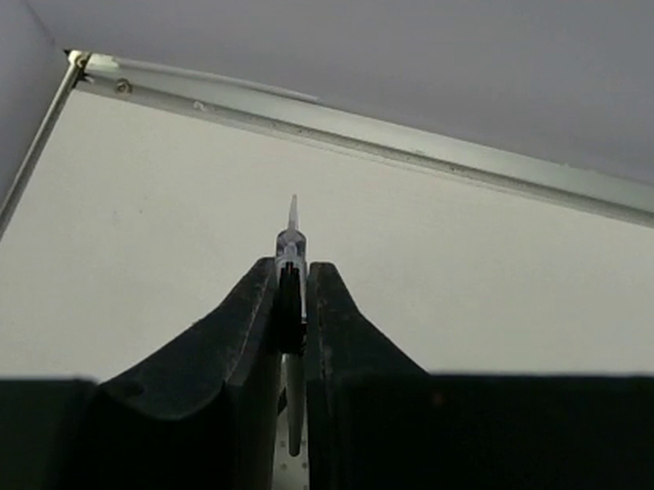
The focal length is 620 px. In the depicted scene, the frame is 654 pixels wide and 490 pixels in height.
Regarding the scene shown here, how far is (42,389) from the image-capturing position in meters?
0.035

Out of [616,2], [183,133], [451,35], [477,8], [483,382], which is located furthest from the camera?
[183,133]

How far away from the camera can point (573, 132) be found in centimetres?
42.5

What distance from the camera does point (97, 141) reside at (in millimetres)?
455

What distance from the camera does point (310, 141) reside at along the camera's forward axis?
18.11 inches

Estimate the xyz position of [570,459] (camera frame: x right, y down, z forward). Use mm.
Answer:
(12, 11, 32)

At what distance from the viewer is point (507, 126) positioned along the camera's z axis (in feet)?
1.442

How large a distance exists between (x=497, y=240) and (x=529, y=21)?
0.511ft

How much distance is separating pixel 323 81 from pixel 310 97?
29mm

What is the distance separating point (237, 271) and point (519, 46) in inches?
9.04

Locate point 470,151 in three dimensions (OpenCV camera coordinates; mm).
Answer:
(108, -71, 463)

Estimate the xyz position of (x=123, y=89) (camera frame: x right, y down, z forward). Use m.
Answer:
(-0.162, -0.124, 0.483)

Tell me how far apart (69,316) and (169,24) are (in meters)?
0.213

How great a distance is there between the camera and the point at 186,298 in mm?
419

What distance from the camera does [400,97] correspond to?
44.2 centimetres

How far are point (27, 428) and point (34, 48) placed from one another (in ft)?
1.663

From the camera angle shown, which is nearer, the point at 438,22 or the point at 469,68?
the point at 438,22

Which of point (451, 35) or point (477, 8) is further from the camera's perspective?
point (451, 35)

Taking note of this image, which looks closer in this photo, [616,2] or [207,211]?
[616,2]

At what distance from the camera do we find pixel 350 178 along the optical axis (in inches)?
17.60

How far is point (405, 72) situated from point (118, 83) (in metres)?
0.232

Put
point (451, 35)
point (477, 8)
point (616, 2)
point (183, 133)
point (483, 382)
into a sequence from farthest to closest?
point (183, 133), point (451, 35), point (477, 8), point (616, 2), point (483, 382)

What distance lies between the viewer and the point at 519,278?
424mm
